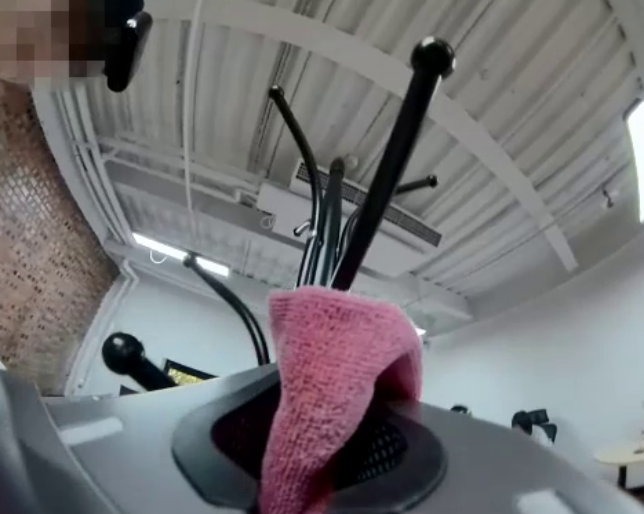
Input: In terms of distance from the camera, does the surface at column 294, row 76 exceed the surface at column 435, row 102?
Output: yes
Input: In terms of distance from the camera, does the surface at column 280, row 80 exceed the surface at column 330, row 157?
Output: no
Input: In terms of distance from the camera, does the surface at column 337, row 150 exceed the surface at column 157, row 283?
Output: no
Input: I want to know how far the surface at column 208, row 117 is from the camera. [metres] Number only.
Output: 1.39
